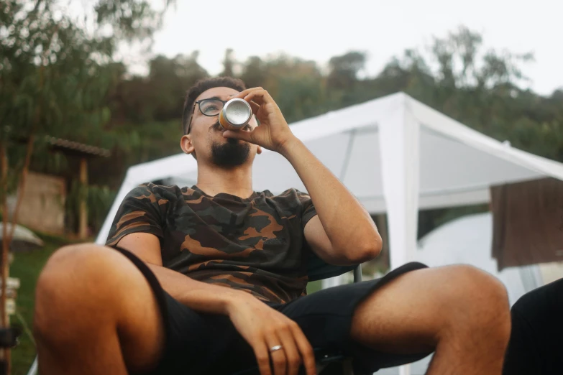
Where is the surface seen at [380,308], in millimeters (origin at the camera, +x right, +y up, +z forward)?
(168, -205, 937)

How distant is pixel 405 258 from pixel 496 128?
1359cm

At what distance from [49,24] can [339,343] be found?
349 cm

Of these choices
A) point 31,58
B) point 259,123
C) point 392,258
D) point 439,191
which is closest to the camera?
point 259,123

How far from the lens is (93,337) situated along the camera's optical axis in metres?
0.78

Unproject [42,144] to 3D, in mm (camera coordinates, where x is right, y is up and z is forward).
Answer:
(-1749, 318, 4039)

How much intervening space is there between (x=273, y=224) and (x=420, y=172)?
3.79 m

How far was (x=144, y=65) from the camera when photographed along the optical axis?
16.0 meters

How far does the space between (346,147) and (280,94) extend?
13415 mm

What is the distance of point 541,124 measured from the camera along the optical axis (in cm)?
1494

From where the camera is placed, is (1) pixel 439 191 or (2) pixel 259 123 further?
(1) pixel 439 191

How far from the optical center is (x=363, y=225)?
124 cm

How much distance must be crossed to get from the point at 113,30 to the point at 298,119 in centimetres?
1217

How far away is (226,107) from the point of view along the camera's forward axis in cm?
145

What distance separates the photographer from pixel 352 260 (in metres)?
1.27

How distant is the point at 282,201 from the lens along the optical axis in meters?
1.57

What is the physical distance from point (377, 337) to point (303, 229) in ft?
1.87

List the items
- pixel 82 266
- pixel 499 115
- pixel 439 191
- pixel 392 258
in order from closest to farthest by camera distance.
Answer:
pixel 82 266, pixel 392 258, pixel 439 191, pixel 499 115

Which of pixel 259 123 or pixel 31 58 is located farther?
pixel 31 58

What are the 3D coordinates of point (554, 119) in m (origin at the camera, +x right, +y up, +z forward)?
(7.37, 1.84, 14.95)

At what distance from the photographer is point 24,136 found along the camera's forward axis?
13.2ft

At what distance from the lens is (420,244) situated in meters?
6.46
